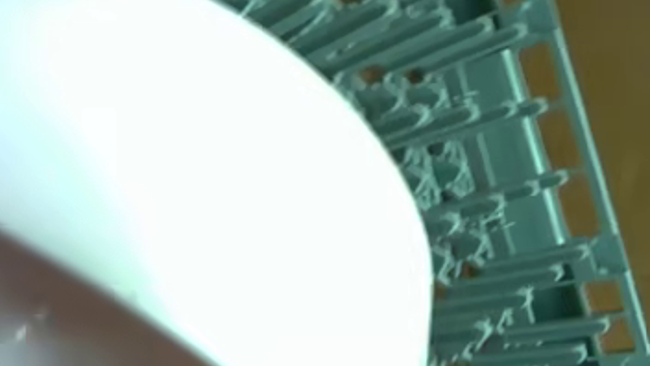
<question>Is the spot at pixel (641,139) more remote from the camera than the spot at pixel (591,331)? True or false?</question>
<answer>True.</answer>
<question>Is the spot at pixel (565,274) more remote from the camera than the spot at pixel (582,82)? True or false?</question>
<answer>False.</answer>
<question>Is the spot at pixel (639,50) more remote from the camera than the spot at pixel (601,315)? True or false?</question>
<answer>True.</answer>
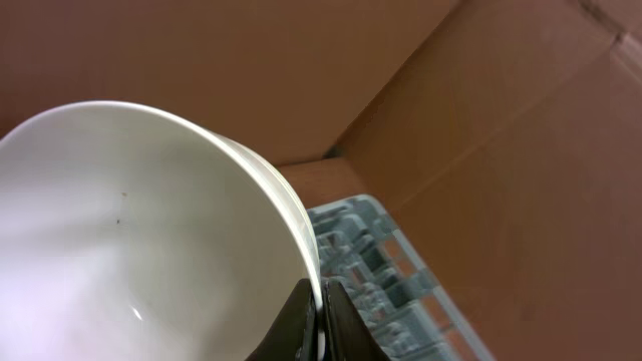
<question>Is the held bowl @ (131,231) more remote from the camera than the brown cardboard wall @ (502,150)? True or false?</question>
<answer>False.</answer>
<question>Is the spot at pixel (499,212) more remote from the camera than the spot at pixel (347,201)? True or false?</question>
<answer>True.</answer>
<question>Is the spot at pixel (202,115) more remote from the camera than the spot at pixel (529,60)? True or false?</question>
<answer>False.</answer>
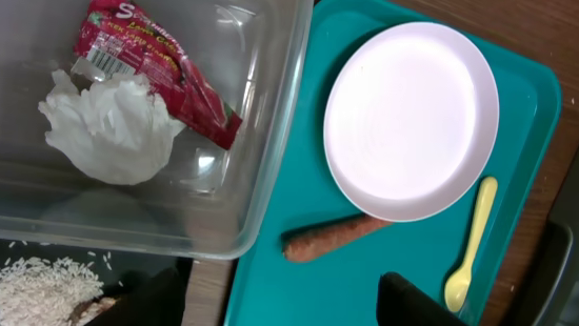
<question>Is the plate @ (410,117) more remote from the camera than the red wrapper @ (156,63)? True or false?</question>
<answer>True.</answer>
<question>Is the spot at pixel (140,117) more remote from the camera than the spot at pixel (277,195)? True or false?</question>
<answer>False.</answer>
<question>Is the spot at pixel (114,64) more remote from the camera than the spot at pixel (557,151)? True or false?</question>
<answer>False.</answer>
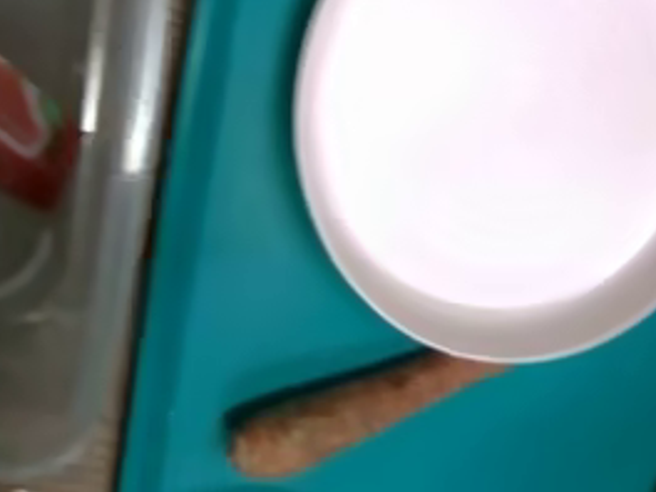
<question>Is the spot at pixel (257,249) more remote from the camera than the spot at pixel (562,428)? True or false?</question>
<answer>False.</answer>
